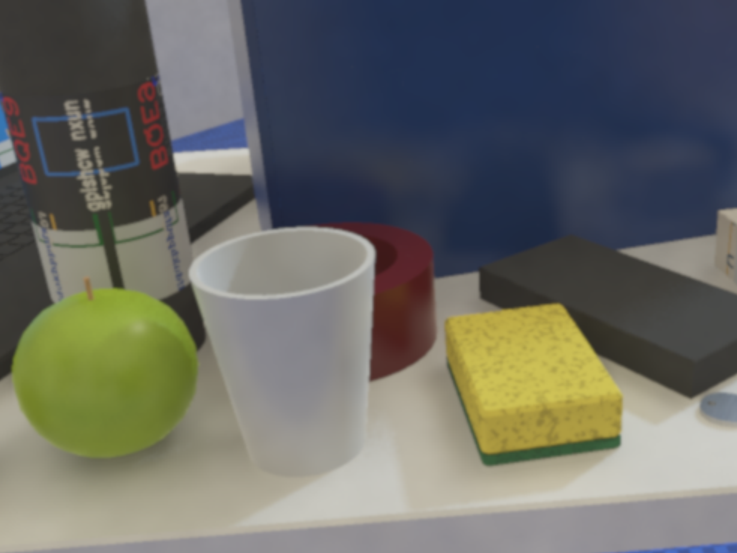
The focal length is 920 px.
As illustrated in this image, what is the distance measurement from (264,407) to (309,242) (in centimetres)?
8.2

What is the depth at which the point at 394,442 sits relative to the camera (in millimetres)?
421

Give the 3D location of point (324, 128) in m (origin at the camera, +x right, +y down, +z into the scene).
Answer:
(-0.025, -0.085, 0.539)

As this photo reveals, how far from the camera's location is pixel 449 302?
0.554 metres

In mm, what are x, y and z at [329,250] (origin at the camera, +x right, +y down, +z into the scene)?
(-18, -12, 422)

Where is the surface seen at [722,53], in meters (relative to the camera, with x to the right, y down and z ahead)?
(0.222, -0.140, 0.569)

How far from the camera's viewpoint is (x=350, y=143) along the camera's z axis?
0.545 metres

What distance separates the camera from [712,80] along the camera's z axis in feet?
1.885

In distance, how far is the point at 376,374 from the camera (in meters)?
0.474

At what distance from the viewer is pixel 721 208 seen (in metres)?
0.611

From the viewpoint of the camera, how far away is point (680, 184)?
598mm

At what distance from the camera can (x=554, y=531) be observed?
0.374 meters

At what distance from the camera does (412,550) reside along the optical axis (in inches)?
14.89
